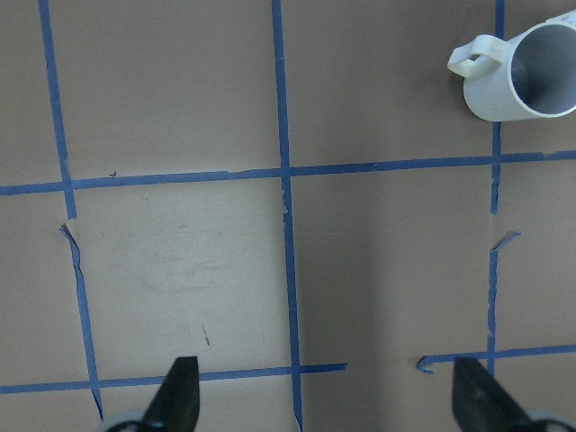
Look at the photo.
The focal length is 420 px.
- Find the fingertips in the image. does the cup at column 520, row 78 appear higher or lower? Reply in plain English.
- In the image, the cup at column 520, row 78 appears higher than the fingertips.
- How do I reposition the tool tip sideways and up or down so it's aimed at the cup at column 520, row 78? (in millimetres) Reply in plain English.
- The alignment correction needed for the cup at column 520, row 78 in the gripper frame is 237 mm to the right and 175 mm up.
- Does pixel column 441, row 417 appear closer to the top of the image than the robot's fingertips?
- No.
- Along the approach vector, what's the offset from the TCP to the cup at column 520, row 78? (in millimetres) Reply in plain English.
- The forward offset of the cup at column 520, row 78 from the gripper's fingertips along the gripper's pointing direction is 320 mm.
